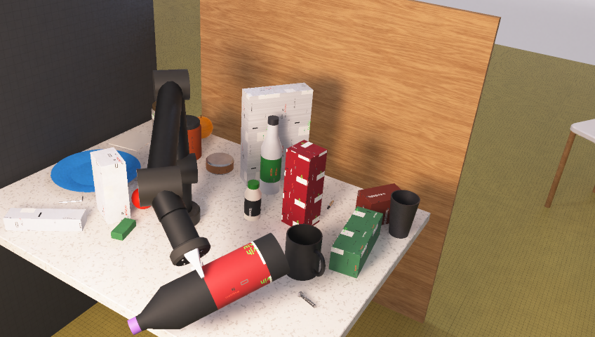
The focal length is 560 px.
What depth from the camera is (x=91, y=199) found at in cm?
152.7

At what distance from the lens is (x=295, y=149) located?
1385mm

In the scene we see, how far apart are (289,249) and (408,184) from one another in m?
0.732

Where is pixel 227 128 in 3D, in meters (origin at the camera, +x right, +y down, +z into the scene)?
(-0.277, -0.157, 2.207)

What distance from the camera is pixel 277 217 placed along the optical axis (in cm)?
151.2

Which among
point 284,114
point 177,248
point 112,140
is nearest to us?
point 177,248

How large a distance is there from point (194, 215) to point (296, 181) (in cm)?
27.9

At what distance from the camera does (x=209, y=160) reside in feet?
5.538

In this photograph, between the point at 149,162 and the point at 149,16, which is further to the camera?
the point at 149,16

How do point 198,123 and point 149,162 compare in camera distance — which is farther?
point 198,123

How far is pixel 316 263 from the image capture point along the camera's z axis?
1.295 metres

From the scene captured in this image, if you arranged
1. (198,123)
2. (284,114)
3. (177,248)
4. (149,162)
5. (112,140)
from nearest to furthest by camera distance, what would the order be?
1. (177,248)
2. (149,162)
3. (284,114)
4. (198,123)
5. (112,140)

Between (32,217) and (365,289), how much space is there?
83.3 cm

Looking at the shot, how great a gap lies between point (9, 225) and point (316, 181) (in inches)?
30.26

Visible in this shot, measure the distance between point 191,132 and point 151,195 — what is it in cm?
60.8

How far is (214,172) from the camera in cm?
167.9

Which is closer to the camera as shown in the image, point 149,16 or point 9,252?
point 9,252

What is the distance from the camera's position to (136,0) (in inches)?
69.57

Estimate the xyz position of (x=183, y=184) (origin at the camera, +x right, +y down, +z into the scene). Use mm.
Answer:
(-285, 39, 1390)

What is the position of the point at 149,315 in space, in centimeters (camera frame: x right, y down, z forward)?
(-27.2, 26.9, 101.9)

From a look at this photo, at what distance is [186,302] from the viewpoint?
1.015m

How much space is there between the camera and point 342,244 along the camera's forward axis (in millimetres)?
1317

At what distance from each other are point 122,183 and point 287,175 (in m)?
0.415
